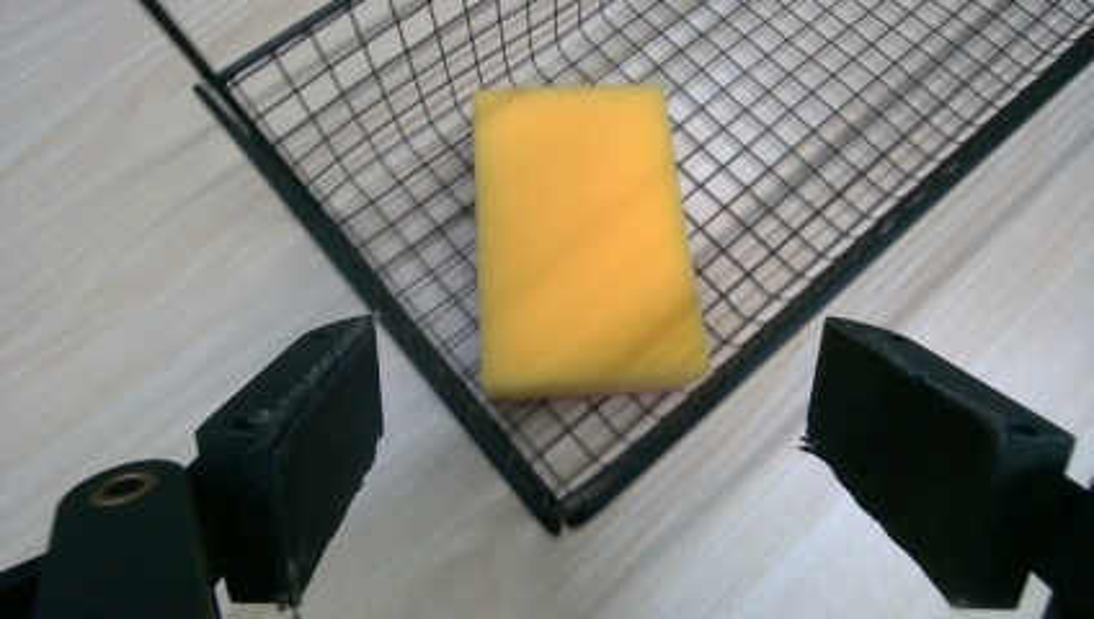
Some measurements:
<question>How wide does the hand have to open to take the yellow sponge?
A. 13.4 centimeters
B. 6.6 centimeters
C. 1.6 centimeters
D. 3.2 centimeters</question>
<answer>B.</answer>
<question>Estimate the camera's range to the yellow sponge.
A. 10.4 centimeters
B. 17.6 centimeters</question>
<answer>B.</answer>
